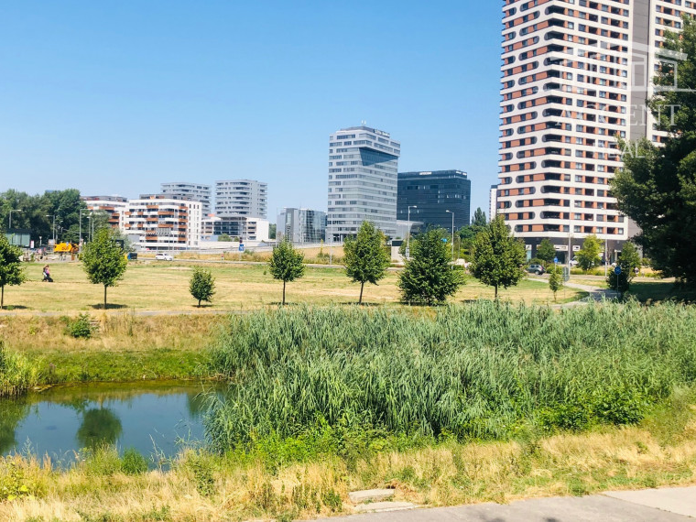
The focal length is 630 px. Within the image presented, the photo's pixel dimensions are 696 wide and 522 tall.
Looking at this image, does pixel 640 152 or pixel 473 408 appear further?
pixel 640 152

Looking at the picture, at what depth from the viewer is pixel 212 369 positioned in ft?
82.8

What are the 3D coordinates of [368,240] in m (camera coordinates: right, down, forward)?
(1.32, -1.35, 41.49)

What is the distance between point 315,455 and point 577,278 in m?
68.8

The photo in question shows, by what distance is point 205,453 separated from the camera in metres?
12.4

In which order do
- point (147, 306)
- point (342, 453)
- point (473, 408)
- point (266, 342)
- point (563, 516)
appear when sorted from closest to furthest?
point (563, 516)
point (342, 453)
point (473, 408)
point (266, 342)
point (147, 306)

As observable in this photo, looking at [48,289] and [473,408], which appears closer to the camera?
[473,408]

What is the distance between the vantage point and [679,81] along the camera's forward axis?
36.9 meters

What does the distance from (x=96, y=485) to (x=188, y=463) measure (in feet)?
5.22

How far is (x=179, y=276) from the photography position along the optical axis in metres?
67.0

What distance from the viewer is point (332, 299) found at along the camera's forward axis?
44367mm

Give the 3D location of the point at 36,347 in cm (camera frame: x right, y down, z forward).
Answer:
(-1351, 375, 2642)

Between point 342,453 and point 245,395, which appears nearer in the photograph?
point 342,453

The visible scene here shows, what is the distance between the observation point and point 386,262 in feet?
137

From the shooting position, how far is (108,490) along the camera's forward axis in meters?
10.1

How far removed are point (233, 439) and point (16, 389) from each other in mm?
12806

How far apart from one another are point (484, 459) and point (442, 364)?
5.40 metres

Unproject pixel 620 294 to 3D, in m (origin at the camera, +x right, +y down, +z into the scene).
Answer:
(20.77, 2.56, 49.56)

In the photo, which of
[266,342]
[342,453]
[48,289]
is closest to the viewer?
[342,453]

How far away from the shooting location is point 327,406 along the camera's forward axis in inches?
567

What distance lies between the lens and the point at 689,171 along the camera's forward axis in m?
34.6

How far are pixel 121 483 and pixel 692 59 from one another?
1506 inches

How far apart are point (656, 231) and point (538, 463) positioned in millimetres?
33486
